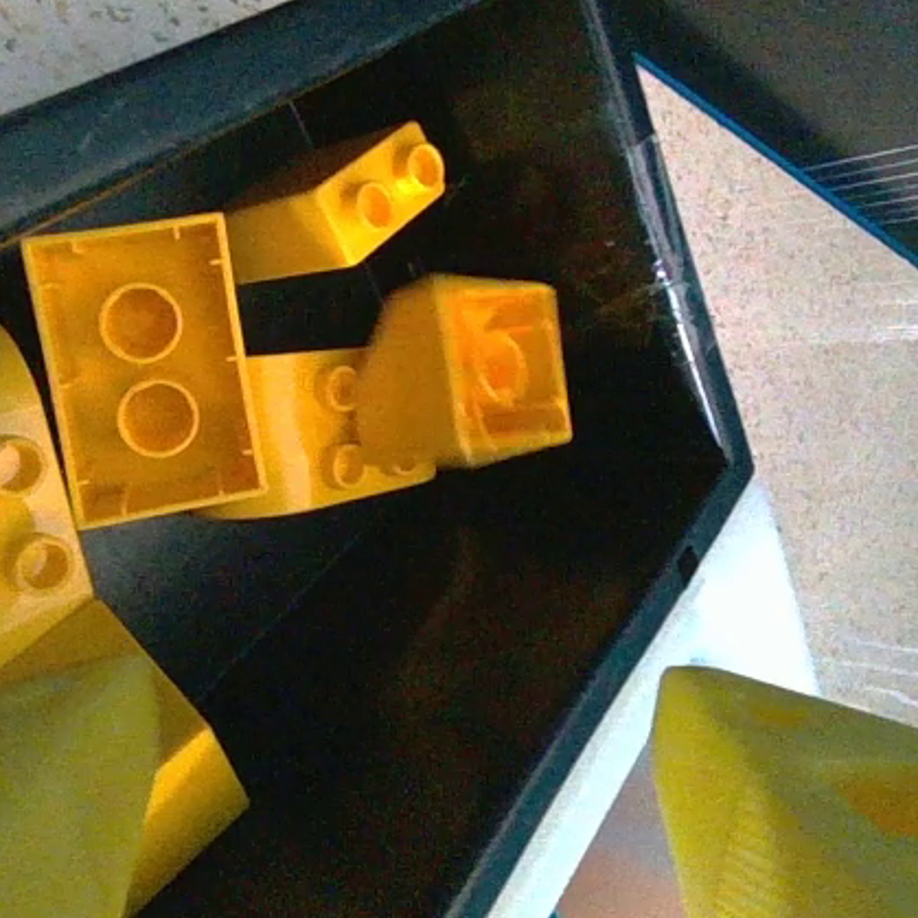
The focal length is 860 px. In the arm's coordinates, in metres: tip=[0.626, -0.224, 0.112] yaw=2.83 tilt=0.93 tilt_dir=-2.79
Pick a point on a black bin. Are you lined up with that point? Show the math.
Black bin: pixel (196, 88)
Spot straight below the gripper: (117, 615)
Offset right in the picture ≈ -0.020 m, ignoring height (the point only appears right of the landing spot because of the viewpoint)
Offset up in the picture ≈ 0.066 m
Picture right, in the arm's axes = (cos(yaw), sin(yaw)) = (cos(2.83), sin(2.83)) = (-0.952, 0.307)
Picture up, in the arm's axes = (-sin(yaw), cos(yaw)) = (-0.307, -0.952)
Move = offset right × picture right + offset up × picture up = -0.020 × (-0.952, 0.307) + 0.066 × (-0.307, -0.952) = (-0.001, -0.069) m
New position = tip + move = (0.626, -0.224) + (-0.001, -0.069) = (0.625, -0.293) m
Length of the move = √((-0.001)² + (-0.069)²) = 0.069 m
Lined up (within 0.02 m)? 0.069 ≥ 0.02, so no
